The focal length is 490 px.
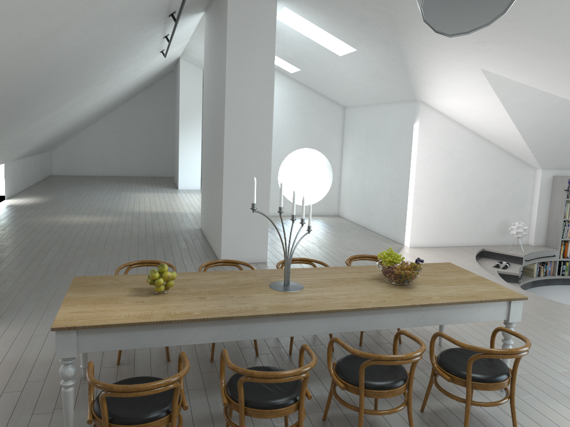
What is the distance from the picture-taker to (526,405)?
3729 mm

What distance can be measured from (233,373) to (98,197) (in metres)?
10.6

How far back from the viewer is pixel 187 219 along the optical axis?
1067cm

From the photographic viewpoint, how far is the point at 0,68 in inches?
172

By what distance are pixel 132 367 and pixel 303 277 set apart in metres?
1.59

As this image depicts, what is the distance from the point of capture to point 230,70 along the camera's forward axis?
22.8 feet

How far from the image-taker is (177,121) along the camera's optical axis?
16.1 metres

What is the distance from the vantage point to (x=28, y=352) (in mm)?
4250

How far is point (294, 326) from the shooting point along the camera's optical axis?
130 inches

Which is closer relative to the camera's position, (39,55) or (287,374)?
(287,374)

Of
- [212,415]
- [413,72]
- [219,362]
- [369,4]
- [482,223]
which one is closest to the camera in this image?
[212,415]

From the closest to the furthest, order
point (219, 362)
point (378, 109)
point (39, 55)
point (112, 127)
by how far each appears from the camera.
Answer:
point (219, 362) → point (39, 55) → point (378, 109) → point (112, 127)

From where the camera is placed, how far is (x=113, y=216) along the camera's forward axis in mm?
10685

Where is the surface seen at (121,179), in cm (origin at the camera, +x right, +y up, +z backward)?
(-599, 71, -1810)

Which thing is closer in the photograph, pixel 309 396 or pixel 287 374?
pixel 287 374

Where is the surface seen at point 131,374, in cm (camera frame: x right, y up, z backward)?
(-123, -141, -394)

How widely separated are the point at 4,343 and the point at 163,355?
1455mm

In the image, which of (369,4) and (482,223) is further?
(482,223)

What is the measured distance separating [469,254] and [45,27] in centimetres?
723

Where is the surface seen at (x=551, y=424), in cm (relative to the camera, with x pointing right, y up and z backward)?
(189, -160, -349)

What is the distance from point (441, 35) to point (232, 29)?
111 inches

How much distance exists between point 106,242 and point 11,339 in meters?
3.94

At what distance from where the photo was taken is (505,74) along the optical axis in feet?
19.7
